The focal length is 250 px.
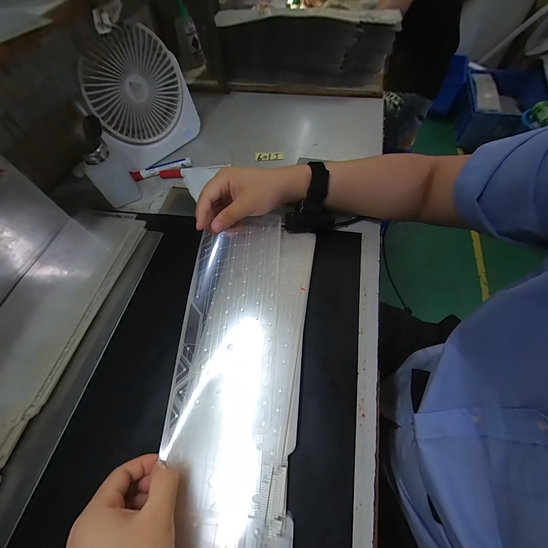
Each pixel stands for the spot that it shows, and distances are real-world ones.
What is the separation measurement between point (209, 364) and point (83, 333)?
18.4 centimetres

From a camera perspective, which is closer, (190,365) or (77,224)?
(190,365)

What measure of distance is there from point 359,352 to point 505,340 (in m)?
0.139

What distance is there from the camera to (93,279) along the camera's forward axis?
35.9cm

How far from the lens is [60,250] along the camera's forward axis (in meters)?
0.399

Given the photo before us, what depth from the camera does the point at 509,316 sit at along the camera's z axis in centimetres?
23.5

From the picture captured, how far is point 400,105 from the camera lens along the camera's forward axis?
102.3 cm

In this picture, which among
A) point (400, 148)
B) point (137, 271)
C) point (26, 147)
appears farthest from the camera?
point (400, 148)

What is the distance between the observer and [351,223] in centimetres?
40.1

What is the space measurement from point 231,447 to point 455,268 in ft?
4.574

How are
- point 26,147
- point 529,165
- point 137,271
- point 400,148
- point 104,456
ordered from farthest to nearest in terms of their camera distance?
point 400,148 → point 26,147 → point 137,271 → point 104,456 → point 529,165

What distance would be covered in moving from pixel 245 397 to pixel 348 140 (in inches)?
21.80

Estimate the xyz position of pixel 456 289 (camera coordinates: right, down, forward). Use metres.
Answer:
(0.953, 0.083, 1.295)

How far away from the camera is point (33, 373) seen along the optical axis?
1.007 ft

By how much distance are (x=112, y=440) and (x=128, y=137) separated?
48.3cm

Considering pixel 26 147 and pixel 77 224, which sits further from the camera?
pixel 26 147

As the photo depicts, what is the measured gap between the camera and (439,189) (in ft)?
1.144

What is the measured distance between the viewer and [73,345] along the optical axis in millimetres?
317

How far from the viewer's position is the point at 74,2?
24.5cm

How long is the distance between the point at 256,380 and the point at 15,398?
288 millimetres

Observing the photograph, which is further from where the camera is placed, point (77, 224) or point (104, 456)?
point (77, 224)

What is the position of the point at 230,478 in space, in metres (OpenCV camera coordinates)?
(-0.042, 0.194, 0.235)

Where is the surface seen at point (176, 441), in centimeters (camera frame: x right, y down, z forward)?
(-10.1, 17.3, 25.5)
